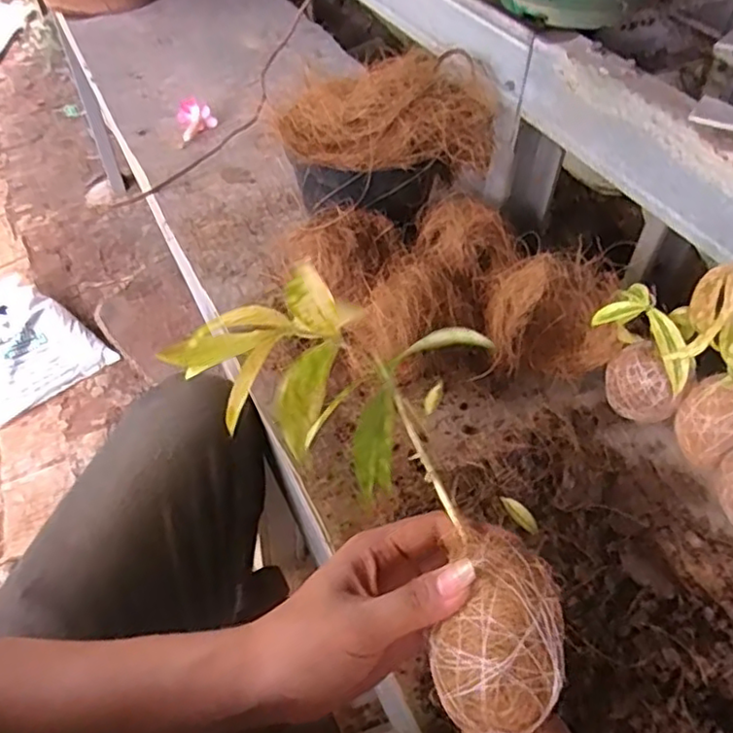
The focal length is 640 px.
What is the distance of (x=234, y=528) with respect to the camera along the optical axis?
534 millimetres

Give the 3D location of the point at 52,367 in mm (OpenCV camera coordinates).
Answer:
(-684, 3, 1396)

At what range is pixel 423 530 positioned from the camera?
343 mm

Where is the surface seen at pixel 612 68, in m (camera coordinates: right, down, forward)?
(0.196, -0.237, 0.510)

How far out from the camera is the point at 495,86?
0.622 metres

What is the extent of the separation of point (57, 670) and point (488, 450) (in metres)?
0.350

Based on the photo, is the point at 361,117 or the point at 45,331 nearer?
the point at 361,117

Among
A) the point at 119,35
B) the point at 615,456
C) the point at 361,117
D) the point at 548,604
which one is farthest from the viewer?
the point at 119,35

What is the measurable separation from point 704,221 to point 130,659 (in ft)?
1.540

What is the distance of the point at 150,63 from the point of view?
109.6cm

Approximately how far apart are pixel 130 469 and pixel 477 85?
1.582 feet

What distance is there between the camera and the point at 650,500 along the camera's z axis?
508mm

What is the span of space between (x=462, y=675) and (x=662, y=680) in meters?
0.203

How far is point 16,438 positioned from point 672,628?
1.295 metres

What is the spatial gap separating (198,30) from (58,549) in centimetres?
114.3

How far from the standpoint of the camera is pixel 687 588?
0.467 meters

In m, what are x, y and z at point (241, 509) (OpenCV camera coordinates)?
(-0.107, 0.122, 0.547)

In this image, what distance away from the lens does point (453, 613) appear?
0.295 meters

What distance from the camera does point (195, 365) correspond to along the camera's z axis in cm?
36.4

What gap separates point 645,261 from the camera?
922 mm

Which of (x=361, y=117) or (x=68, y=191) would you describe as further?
(x=68, y=191)

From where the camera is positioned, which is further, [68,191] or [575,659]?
[68,191]

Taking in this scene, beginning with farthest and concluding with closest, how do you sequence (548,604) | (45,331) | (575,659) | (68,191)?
(68,191), (45,331), (575,659), (548,604)
